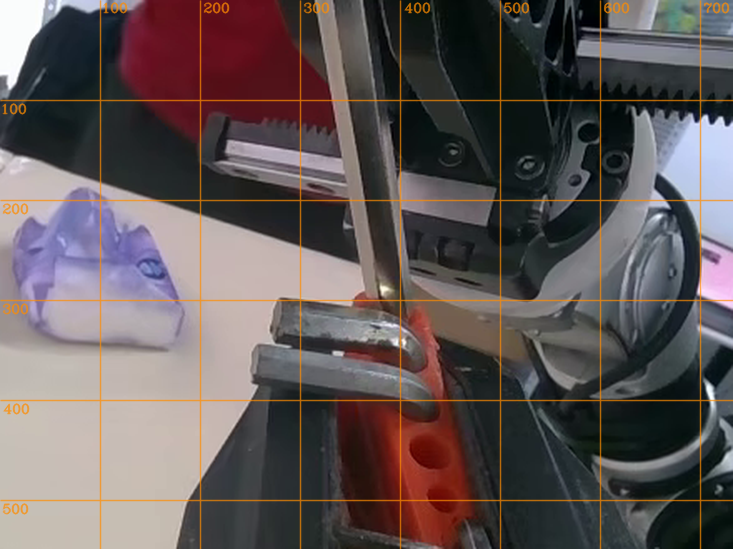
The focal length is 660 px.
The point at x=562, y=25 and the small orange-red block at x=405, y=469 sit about 0.075 m from each other.
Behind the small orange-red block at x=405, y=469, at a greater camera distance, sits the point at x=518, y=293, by 0.065 m.
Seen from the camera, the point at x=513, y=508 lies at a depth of 0.063 m.
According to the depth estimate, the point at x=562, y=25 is 0.107 m from the camera.
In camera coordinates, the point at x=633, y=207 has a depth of 0.140 m.
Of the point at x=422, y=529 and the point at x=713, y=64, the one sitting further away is the point at x=713, y=64.
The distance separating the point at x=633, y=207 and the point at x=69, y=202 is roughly 0.376 m.
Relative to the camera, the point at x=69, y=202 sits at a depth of 0.418 m.
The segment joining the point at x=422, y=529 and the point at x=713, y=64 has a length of 0.092 m.
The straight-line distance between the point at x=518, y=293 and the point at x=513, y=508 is 0.077 m.
